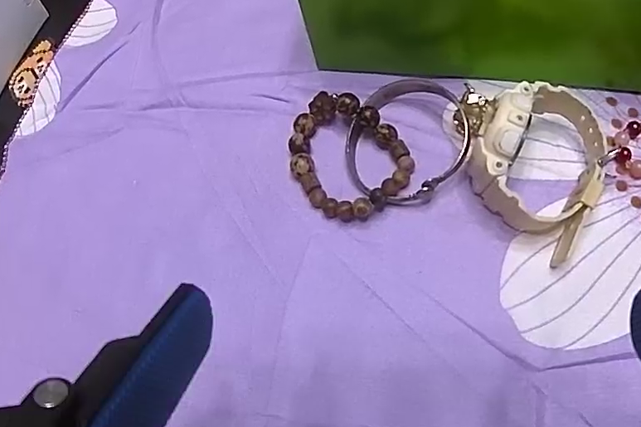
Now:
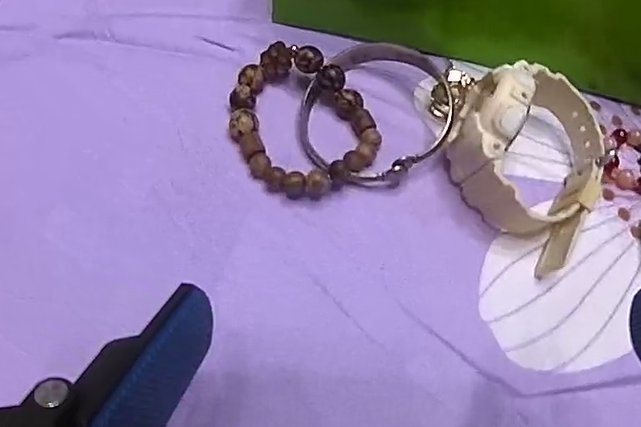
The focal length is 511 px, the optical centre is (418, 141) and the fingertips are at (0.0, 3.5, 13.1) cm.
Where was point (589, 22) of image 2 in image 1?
[599, 30]
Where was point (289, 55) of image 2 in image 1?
[332, 102]
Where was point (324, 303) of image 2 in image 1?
[374, 304]
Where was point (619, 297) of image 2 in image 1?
[628, 280]
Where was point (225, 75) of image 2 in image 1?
[283, 125]
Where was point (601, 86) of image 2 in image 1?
[618, 82]
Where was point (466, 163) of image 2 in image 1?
[481, 178]
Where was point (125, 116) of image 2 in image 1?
[206, 171]
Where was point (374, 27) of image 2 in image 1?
[405, 60]
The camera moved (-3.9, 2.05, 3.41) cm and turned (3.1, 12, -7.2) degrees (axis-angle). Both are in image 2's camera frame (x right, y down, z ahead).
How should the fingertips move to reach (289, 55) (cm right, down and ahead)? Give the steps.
Match in image 1: (332, 102)
Lens distortion: small
Without the rotation = (332, 102) rotated by (-3.1, -12, 7.2) degrees = (221, 110)
Parallax in x = 221 - 289 = -68 px
Pixels from centre = 221 - 418 = -197 px
Depth = (focal length × move right - pixels from centre × move ahead) / parallax = (511 × (-3.9) - (-197) × 3.41) / (-68) = (-1992.9 - (-671.77)) / (-68) = -1321.13 / (-68) = 19.4 cm
Right of the camera ≈ -5.1 cm
Down from the camera ≈ -3.4 cm
Offset = (right, down, depth) - fingertips = (-5.1, -3.4, 19.4) - (0.0, 3.5, 13.1) = (-5.1, -6.9, 6.3) cm
Would the fingertips close on that exact spot? no
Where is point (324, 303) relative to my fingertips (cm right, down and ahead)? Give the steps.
Match in image 1: (374, 304)
Lens distortion: small
Without the rotation = (374, 304) rotated by (-3.1, -12, 7.2) degrees = (237, 329)
Parallax in x = 237 - 324 = -87 px
Pixels from centre = 237 - 418 = -181 px
Depth = (focal length × move right - pixels from centre × move ahead) / parallax = (511 × (-3.9) - (-181) × 3.41) / (-87) = (-1992.9 - (-617.21)) / (-87) = -1375.69 / (-87) = 15.8 cm
Right of the camera ≈ -3.0 cm
Down from the camera ≈ 5.2 cm
Offset = (right, down, depth) - fingertips = (-3.0, 5.2, 15.8) - (0.0, 3.5, 13.1) = (-3.0, 1.7, 2.7) cm
Would the fingertips close on that exact spot? no
